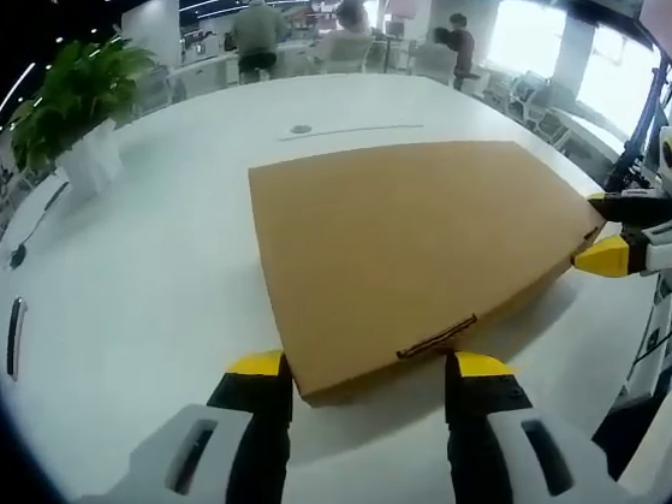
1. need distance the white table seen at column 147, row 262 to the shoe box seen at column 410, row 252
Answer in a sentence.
Going straight from the white table seen at column 147, row 262 to the shoe box seen at column 410, row 252 covers 11.0 inches.
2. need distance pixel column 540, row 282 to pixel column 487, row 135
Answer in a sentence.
Going straight from pixel column 540, row 282 to pixel column 487, row 135 covers 19.8 inches.
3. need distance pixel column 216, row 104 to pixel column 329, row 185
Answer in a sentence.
Going straight from pixel column 216, row 104 to pixel column 329, row 185 covers 27.9 inches.
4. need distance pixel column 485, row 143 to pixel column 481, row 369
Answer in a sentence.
Going straight from pixel column 485, row 143 to pixel column 481, row 369 covers 8.6 inches.
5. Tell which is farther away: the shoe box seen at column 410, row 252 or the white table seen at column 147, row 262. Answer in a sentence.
Given the shoe box seen at column 410, row 252 and the white table seen at column 147, row 262, the farther one from the lens is the white table.
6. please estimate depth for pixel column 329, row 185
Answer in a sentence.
The camera depth at pixel column 329, row 185 is 6.1 inches.
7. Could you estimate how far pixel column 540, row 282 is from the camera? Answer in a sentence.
By my estimate, pixel column 540, row 282 is 4.6 inches from the camera.
